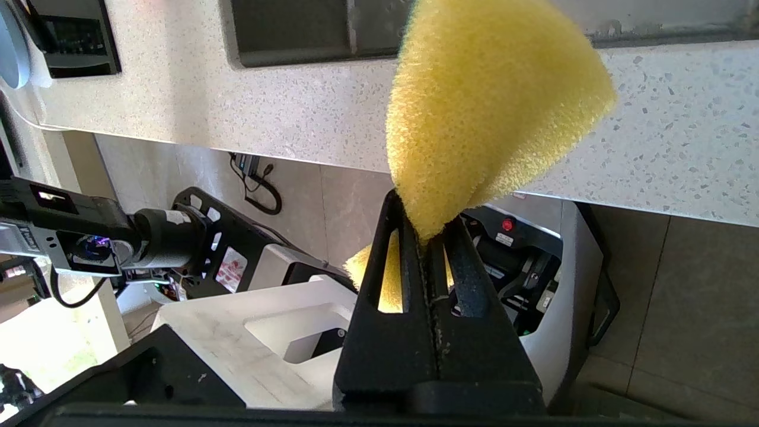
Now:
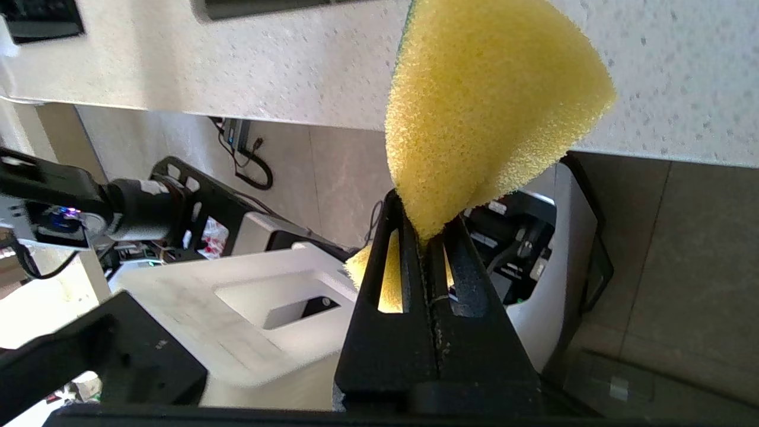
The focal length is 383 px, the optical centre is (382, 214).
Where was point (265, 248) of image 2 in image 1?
[284, 278]
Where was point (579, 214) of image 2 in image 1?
[585, 247]
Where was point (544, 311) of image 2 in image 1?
[551, 343]
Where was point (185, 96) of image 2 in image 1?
[213, 133]
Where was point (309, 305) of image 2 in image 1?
[325, 335]
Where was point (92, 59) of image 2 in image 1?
[125, 95]
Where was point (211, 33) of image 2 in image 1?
[244, 79]
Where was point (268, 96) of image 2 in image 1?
[294, 138]
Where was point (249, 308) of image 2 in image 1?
[274, 341]
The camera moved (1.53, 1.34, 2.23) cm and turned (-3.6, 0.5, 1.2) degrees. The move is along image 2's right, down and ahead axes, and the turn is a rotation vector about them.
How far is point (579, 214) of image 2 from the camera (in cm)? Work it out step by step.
Same point in image 1: (585, 247)
Lens distortion: small
With the camera's turn undone = (585, 247) rotated by (3.6, -0.5, -1.2) degrees = (581, 219)
Parallax in y = 219 - 214 = 5 px, too small to triangulate
Depth by eye ≈ 88.2 cm
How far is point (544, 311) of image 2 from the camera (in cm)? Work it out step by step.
Same point in image 1: (551, 343)
Lens distortion: small
With the camera's turn undone = (551, 343) rotated by (3.6, -0.5, -1.2) degrees = (546, 313)
Parallax in x = 546 - 544 = 2 px, too small to triangulate
Depth by eye ≈ 98.0 cm
